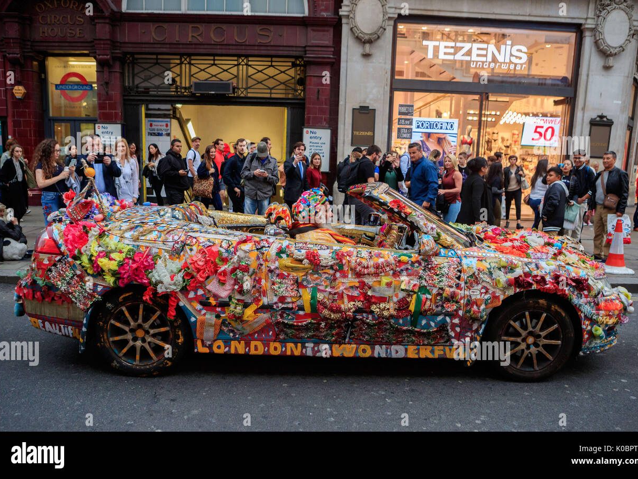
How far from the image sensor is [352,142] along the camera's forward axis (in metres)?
13.4

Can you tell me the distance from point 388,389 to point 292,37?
11.3m

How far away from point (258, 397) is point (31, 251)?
6.17 meters

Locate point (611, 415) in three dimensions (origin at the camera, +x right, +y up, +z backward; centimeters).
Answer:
(205, -123, -360)

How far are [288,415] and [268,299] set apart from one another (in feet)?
2.72

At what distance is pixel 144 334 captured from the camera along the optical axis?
393 centimetres

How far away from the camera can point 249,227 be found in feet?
15.8

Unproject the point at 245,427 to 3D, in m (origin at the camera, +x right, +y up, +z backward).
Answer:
(-0.47, -1.20, -3.32)

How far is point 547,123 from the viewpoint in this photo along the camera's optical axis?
14018 mm

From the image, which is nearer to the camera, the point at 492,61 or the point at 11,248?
the point at 11,248

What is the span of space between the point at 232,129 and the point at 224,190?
12.0ft

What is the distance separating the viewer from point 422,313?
3840mm

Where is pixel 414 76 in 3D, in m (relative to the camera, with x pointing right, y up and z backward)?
(2.50, 4.26, -13.48)

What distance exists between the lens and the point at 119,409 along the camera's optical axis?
3.50m

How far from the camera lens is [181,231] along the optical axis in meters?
3.97

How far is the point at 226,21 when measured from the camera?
42.9 feet

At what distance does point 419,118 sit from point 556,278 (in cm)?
1039

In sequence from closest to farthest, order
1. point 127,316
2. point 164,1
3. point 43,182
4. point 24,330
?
point 127,316
point 24,330
point 43,182
point 164,1

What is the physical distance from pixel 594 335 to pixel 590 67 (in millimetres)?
11873

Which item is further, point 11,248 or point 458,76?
point 458,76

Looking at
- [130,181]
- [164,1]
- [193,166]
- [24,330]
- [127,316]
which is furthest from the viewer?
[164,1]

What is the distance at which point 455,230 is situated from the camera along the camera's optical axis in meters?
4.32

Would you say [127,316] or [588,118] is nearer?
[127,316]
